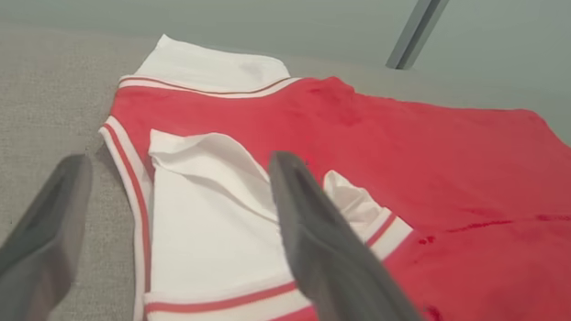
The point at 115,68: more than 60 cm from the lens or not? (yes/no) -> No
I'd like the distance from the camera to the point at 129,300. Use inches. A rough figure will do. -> About 8 in
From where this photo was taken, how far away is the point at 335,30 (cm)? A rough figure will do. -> About 85 cm
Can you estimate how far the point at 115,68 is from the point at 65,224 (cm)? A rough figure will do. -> About 30 cm
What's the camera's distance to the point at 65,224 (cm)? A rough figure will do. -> About 8 cm
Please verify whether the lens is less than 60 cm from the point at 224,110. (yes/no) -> Yes
